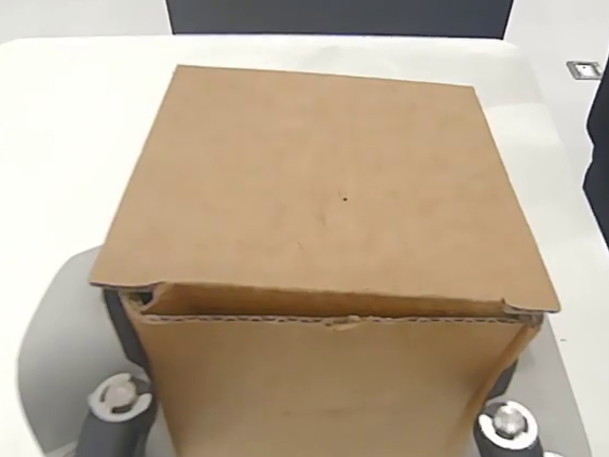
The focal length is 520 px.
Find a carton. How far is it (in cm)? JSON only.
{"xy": [319, 259], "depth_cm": 9.2}
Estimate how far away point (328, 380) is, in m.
0.101
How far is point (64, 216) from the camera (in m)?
0.406
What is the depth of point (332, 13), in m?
1.076
